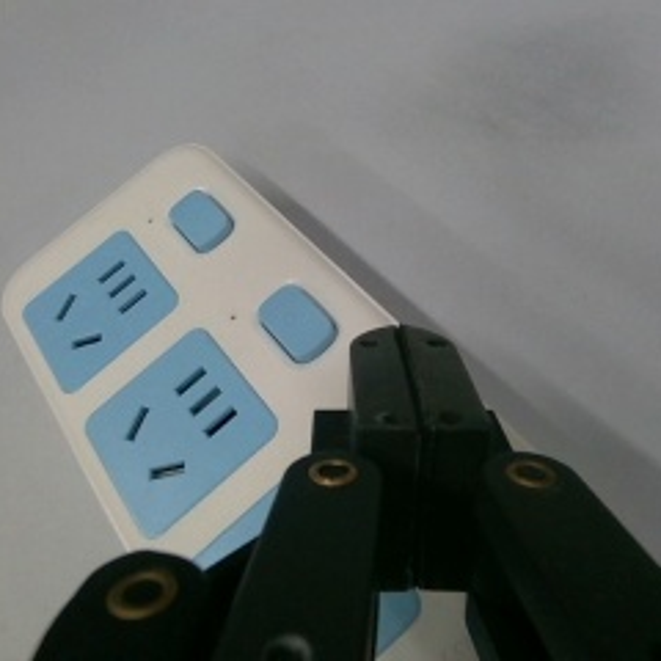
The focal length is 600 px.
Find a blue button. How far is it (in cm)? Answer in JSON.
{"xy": [298, 323], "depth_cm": 12.7}
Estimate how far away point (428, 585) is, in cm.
7.9
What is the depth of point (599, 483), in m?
0.125
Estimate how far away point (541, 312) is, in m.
0.146
